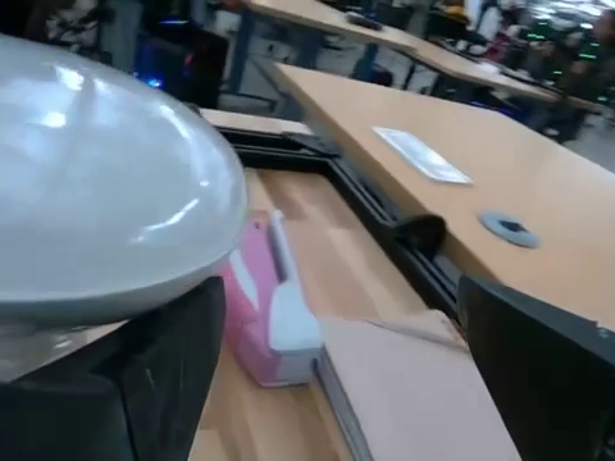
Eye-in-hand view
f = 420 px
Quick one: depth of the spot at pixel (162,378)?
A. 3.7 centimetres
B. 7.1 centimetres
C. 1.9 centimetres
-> B. 7.1 centimetres
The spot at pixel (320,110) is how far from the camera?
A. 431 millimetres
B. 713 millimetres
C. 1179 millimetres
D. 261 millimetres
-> B. 713 millimetres
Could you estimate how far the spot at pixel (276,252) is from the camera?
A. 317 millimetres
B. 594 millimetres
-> A. 317 millimetres
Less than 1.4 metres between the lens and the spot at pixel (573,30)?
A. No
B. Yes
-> A. No
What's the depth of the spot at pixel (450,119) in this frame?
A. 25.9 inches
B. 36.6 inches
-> B. 36.6 inches
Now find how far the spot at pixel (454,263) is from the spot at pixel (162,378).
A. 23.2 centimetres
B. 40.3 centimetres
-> B. 40.3 centimetres
